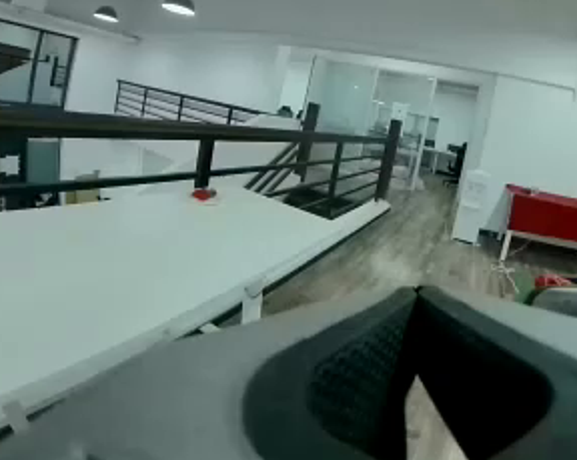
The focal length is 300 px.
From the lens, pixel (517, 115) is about 109 inches away.
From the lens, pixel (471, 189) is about 119 inches away.
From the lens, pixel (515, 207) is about 97 inches away.
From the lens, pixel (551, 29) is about 85 inches away.
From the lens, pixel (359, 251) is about 112 inches away.
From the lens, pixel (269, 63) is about 198 inches away.
